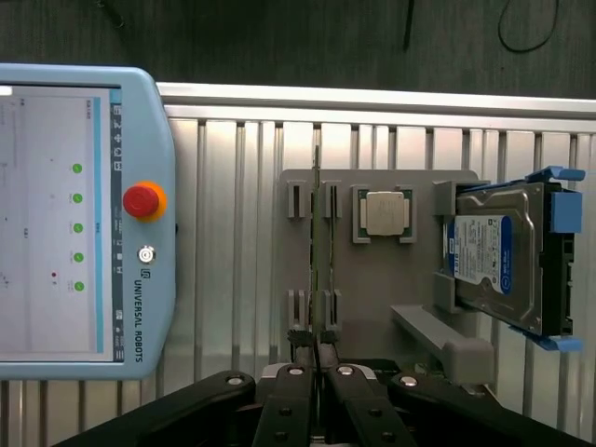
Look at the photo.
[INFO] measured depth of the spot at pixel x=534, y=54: 50.0 inches.
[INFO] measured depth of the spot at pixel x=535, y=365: 15.7 inches.
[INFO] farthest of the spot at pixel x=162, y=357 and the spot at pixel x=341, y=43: The spot at pixel x=341, y=43.
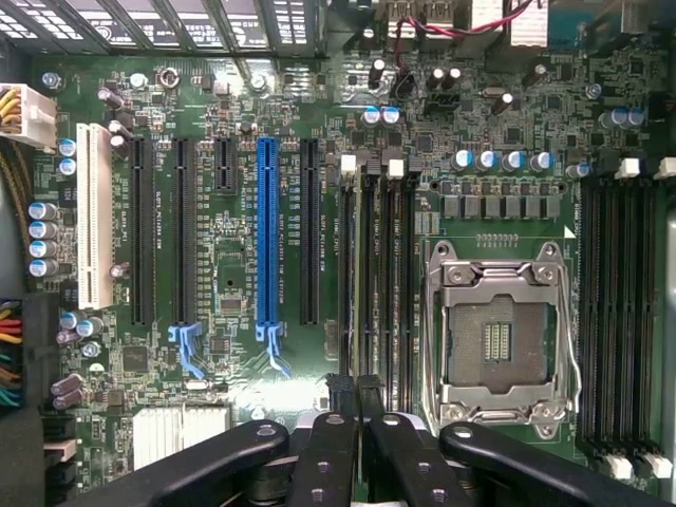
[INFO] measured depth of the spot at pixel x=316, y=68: 8.2 inches.
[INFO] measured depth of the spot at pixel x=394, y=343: 8.3 inches.
